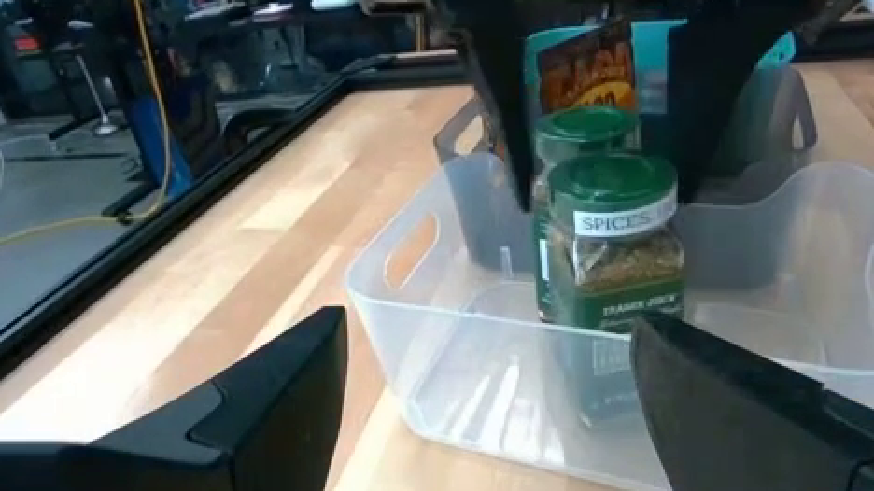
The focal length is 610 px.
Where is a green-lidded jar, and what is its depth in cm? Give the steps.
Pixel: (615, 252)
Endpoints: (607, 154), (627, 408)
Apparent size = √((627 - 607)² + (408 - 154)²) = 255 px
Real size ≈ 9.3 cm
Distance from the camera = focal length × real size / apparent size = 610 × 9.3 / 255 = 22.2 cm
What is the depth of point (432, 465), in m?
0.261
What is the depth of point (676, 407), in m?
0.089
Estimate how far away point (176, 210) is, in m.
0.508
